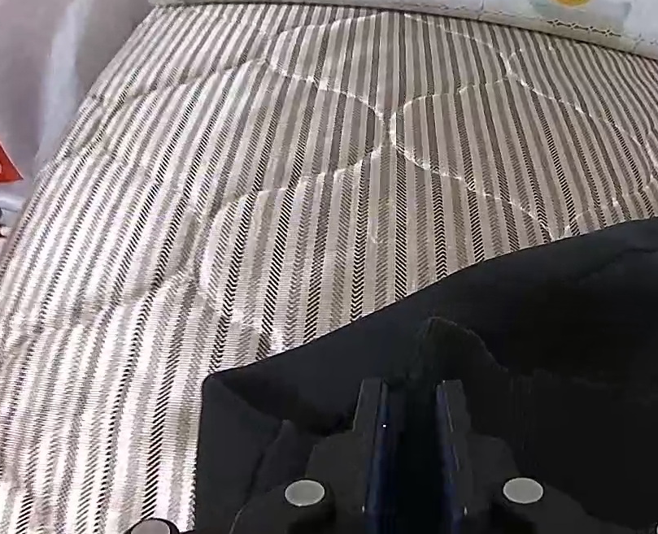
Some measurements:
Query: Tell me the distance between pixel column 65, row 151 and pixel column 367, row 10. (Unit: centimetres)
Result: About 21.2 cm
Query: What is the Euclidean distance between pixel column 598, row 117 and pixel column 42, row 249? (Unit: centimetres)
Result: About 29.3 cm
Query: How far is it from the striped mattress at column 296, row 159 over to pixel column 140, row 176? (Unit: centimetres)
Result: About 7.3 cm
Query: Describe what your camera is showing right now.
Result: Your dark gripper jaws are at the bottom of the view, in front of black fabric lying on a quilted surface with grey, black and whitish stripes.
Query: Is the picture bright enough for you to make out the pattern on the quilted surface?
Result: Yes, the quilted surface is brightly lit and its stripes are easy to see.
